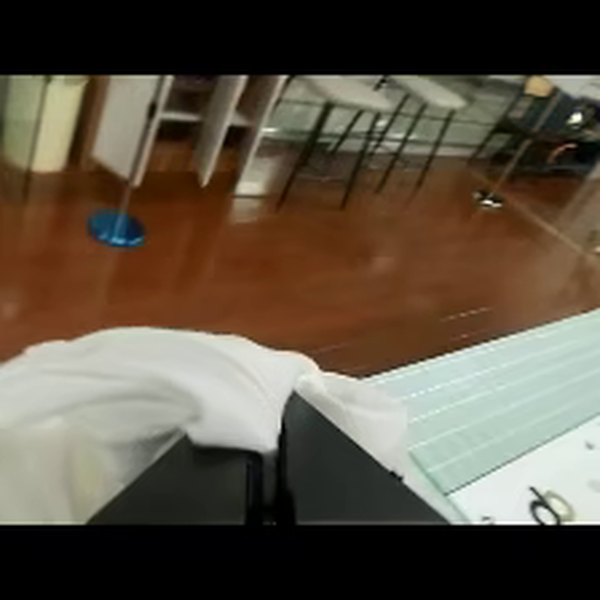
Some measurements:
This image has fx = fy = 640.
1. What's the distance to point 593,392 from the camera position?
143.5 cm
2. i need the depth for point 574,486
113.8 cm
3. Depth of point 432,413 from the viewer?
116.3 cm
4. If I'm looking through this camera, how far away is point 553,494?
110.1 cm
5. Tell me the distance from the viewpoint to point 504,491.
106.2 cm
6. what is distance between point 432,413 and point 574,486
27.6 cm
